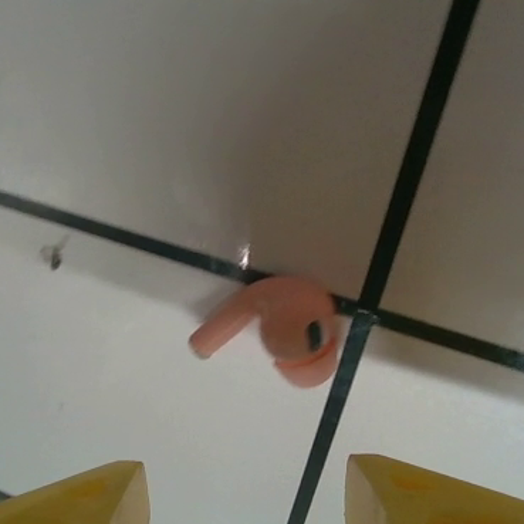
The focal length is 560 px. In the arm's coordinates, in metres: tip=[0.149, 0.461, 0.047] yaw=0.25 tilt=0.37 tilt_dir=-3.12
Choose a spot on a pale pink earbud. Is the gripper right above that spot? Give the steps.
Pale pink earbud: at (294, 307)
Spot straight below the gripper: (297, 385)
Gap right in the picture: about 0.002 m
Gap up in the picture: about 0.023 m
Picture right, in the arm's axes = (cos(yaw), sin(yaw)) = (cos(0.25), sin(0.25)) = (0.969, 0.247)
Picture up, in the arm's axes = (-sin(yaw), cos(yaw)) = (-0.247, 0.969)
Move = gap right * picture right + gap up * picture up = 0.002 * (0.969, 0.247) + 0.023 * (-0.247, 0.969) = (-0.004, 0.023) m
Target = tip + move = (0.149, 0.461) + (-0.004, 0.023) = (0.145, 0.484) m
Length of the move = sqrt((-0.004)^2 + 0.023^2) = 0.023 m
Lined up (within 0.02 m)? 0.023 >= 0.02, so no
